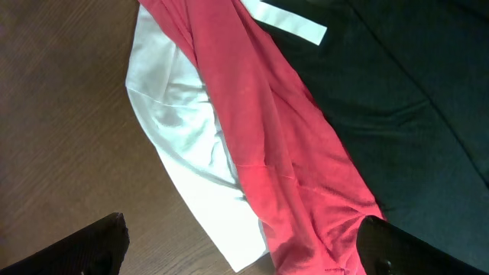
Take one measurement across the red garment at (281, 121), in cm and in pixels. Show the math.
True span ≈ 8.5 cm
Edges: (228, 148), (314, 105)
Span in the image = √((314 − 228)² + (148 − 105)²) = 96 px
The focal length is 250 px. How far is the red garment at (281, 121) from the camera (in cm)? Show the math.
Depth = focal length × true span / span in the image = 250 × 8.5 / 96 = 22.1 cm
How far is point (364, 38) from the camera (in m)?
0.199
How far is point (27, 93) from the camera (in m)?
0.259
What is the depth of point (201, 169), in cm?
24.4
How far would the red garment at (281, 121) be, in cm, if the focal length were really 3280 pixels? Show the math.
Depth = focal length × true span / span in the image = 3280 × 8.5 / 96 = 290.4 cm
